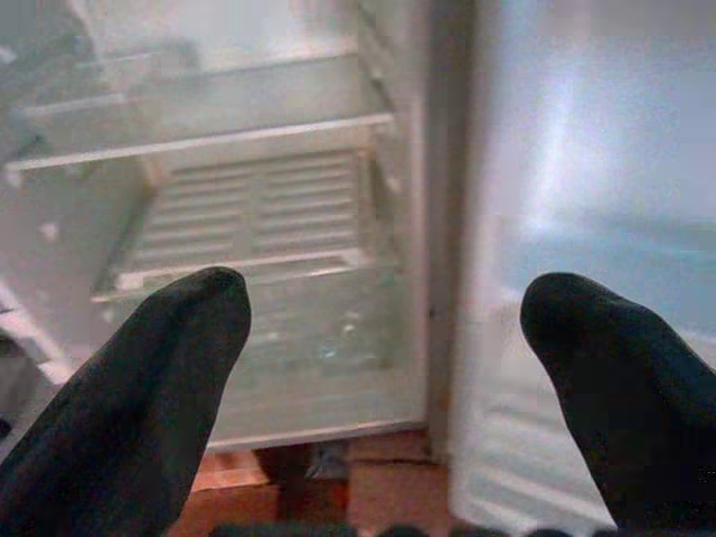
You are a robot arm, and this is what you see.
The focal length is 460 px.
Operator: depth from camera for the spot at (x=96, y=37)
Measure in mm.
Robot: approximately 591mm
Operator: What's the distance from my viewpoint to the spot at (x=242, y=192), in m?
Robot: approximately 0.636m
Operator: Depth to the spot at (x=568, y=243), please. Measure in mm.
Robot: approximately 295mm
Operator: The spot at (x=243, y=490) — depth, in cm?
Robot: approximately 76.7cm
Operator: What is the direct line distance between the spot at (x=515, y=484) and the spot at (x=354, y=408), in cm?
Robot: approximately 24.9cm
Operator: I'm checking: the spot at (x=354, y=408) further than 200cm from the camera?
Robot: no
